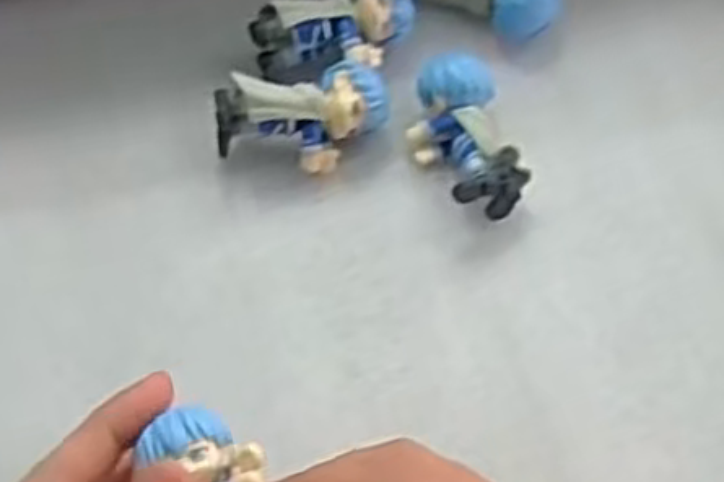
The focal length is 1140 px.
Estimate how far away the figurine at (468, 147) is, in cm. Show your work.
Edge pixels: (432, 57), (495, 221)
True span ≈ 6.4 cm
Span in the image = √((495 - 432)² + (221 - 57)²) = 176 px
Distance from the camera = focal length · true span / span in the image = 1140 · 6.4 / 176 = 41.5 cm
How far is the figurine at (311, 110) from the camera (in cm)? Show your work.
Edge pixels: (215, 131), (387, 110)
True span ≈ 6.2 cm
Span in the image = √((387 - 215)² + (131 - 110)²) = 173 px
Distance from the camera = focal length · true span / span in the image = 1140 · 6.2 / 173 = 40.9 cm
